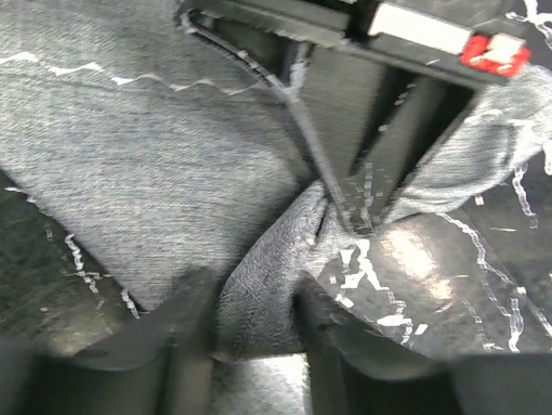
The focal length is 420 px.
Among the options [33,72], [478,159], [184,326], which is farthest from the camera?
[478,159]

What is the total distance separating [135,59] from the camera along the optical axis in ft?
0.56

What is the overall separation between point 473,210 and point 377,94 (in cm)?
11.3

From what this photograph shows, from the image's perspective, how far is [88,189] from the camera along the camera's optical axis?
0.534 feet

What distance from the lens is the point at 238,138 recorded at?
182 millimetres

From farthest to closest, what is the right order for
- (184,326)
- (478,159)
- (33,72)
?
(478,159), (33,72), (184,326)

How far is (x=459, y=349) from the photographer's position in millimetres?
209

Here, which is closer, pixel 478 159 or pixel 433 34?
pixel 433 34

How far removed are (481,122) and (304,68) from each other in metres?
0.11

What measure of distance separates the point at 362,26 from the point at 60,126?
0.383ft

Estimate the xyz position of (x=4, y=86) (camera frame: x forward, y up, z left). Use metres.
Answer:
(0.157, 0.046, 0.102)

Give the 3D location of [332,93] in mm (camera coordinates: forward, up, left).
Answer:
(142, 38, -19)

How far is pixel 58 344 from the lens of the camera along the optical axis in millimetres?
159

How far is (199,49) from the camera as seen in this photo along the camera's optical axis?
18.0cm

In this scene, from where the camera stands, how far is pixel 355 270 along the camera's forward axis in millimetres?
200

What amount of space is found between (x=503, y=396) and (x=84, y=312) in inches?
6.38

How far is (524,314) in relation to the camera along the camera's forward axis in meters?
0.22

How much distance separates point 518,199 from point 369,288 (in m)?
0.10

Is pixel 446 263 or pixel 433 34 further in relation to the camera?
pixel 446 263

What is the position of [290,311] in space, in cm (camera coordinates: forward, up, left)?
(15.3, -3.8, -0.5)

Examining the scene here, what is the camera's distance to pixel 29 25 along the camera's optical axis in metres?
0.16

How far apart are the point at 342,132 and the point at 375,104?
0.047ft
